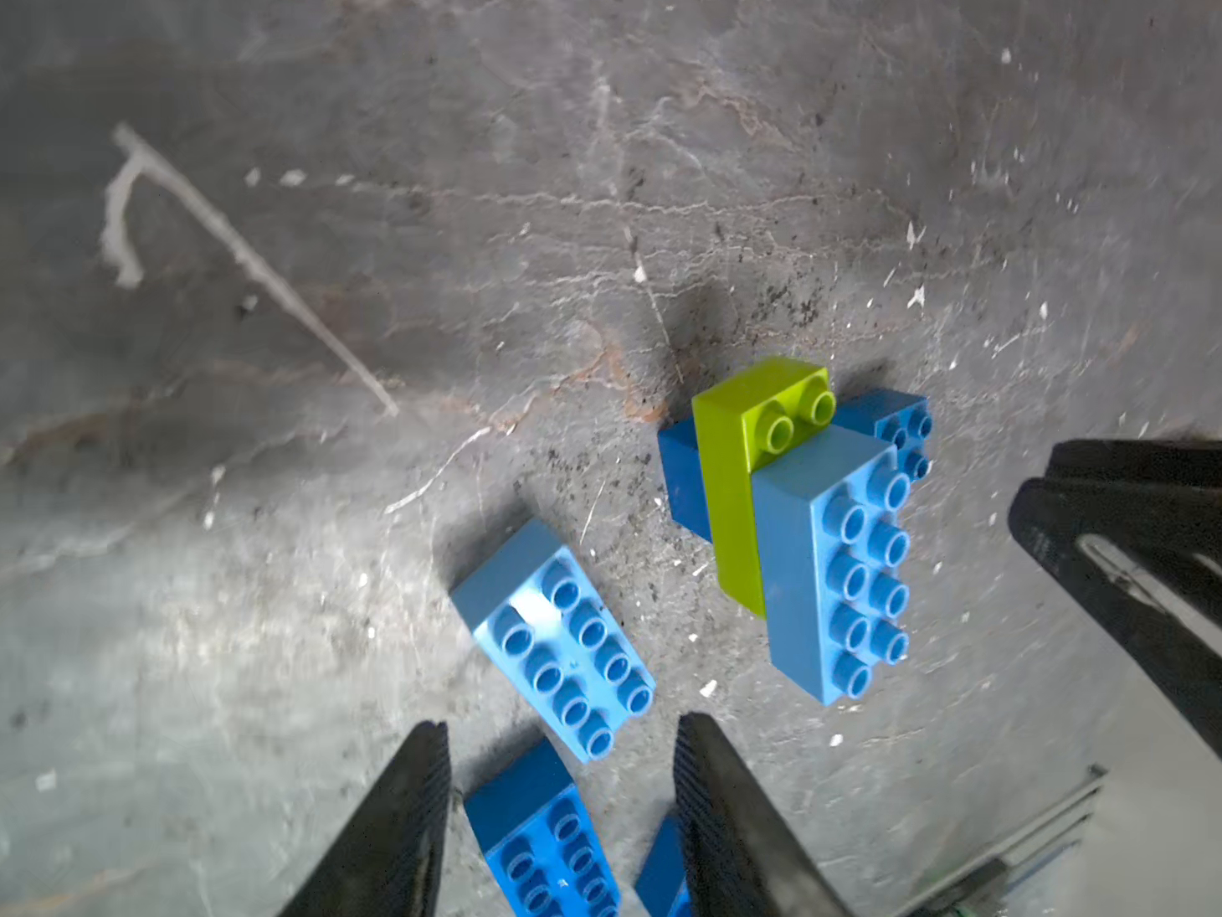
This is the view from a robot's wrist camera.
From this photo, how wide is the blue square studded brick near (537, 618)? I need it in cm. Leave out the unit.
=> 3.0
How far is the small blue brick near (526, 810) from the blue square studded brick near (537, 618)? I need it in cm. Leave out the unit.
=> 6.2
The lime-green long lego brick near (772, 405) — depth? I need it in cm. Leave out the unit.
=> 14.4
